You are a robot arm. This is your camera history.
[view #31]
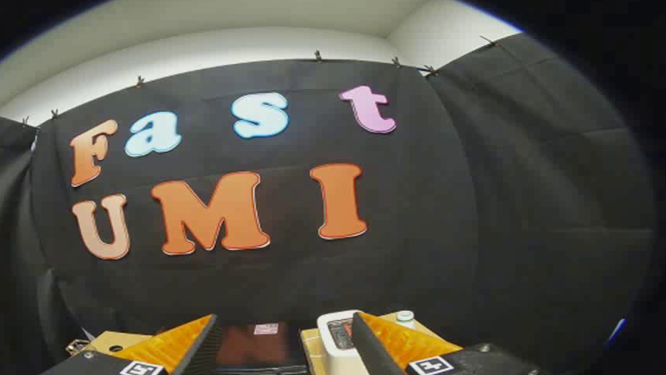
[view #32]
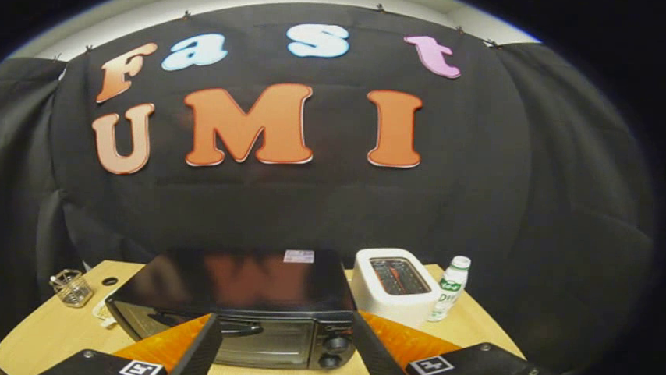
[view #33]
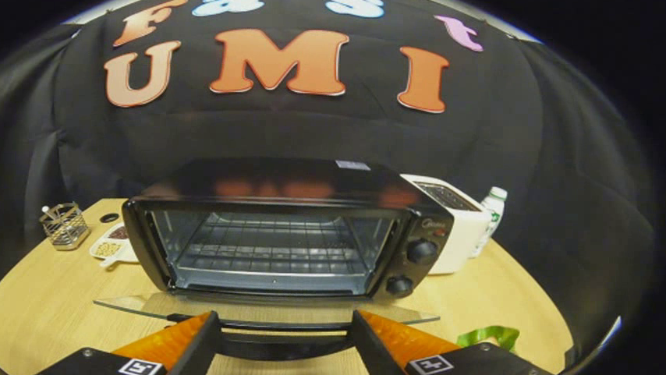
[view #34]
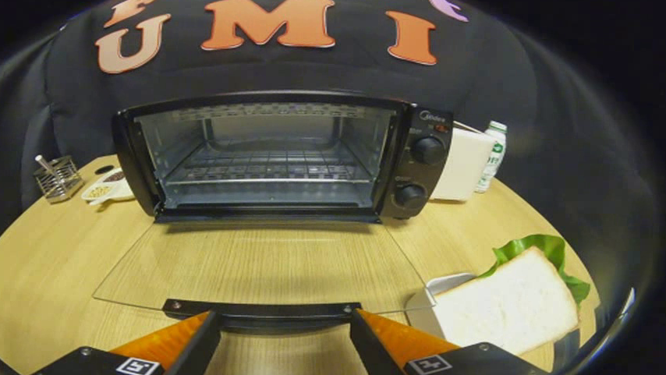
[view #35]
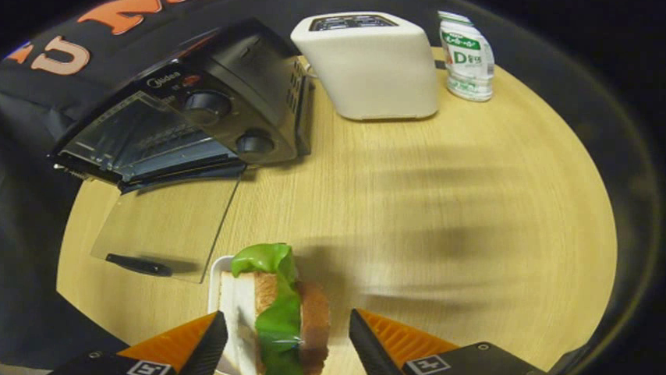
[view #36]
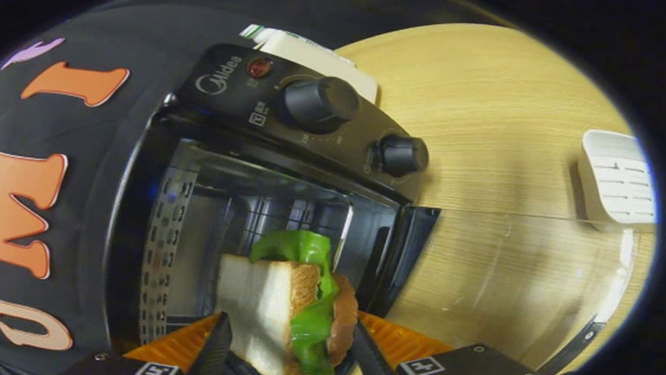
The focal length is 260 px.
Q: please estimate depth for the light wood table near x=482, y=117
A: 18.2 centimeters.
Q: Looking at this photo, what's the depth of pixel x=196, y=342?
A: 8.3 centimeters.
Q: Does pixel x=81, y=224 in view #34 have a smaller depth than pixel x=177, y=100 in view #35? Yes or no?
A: No.
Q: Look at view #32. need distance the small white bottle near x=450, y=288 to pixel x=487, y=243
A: 52.4 centimeters.
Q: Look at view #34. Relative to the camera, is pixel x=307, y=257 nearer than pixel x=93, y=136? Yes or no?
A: Yes.
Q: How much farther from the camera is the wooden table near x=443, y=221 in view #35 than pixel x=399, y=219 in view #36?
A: 3.5 centimeters.
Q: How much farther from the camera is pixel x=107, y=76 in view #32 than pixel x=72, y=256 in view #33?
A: 25.5 centimeters.
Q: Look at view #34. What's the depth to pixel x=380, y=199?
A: 31.2 centimeters.
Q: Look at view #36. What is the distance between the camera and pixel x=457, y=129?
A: 19.9 centimeters.
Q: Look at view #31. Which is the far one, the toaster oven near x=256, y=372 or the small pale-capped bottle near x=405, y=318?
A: The small pale-capped bottle.
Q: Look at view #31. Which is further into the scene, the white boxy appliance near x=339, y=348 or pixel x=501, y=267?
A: Pixel x=501, y=267.
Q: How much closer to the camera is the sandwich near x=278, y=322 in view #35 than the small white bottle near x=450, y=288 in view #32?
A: 31.3 centimeters.
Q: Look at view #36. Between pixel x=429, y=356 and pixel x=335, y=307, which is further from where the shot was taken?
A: Pixel x=335, y=307.
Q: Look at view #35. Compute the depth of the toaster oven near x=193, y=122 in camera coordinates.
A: 18.0 centimeters.
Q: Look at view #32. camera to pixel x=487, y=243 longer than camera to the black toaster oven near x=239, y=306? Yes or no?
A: Yes.
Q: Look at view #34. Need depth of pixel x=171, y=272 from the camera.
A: 22.3 centimeters.
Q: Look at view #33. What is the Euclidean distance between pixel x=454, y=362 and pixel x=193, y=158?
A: 81.8 centimeters.
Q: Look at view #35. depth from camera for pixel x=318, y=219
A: 24.6 centimeters.
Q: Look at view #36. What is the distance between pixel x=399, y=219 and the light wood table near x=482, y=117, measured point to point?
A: 12.7 centimeters.
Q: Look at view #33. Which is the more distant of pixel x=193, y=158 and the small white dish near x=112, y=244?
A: Pixel x=193, y=158.
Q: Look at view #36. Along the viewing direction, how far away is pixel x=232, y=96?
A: 9.6 centimeters.
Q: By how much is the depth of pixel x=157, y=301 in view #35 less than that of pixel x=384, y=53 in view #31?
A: 71.1 centimeters.
